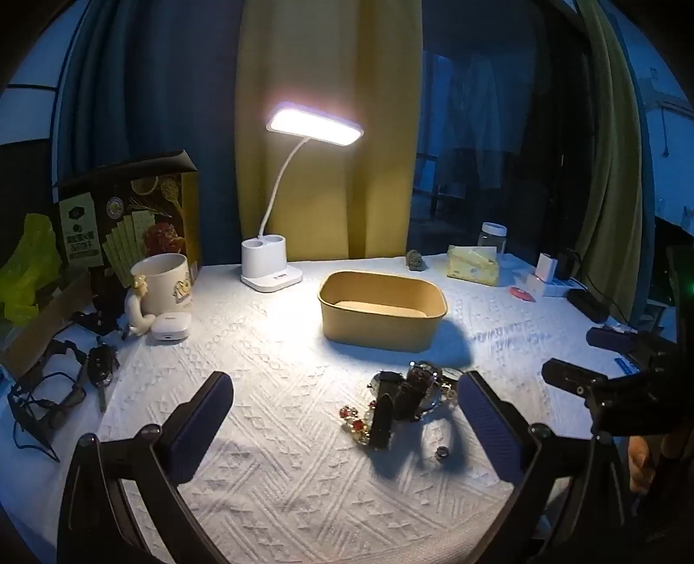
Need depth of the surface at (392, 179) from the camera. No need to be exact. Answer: 53cm.
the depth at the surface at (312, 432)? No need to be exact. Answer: 22cm.
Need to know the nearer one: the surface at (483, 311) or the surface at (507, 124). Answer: The surface at (483, 311).
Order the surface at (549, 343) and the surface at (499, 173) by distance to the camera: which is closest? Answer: The surface at (549, 343).
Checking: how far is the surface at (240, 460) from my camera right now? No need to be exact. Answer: 18cm.
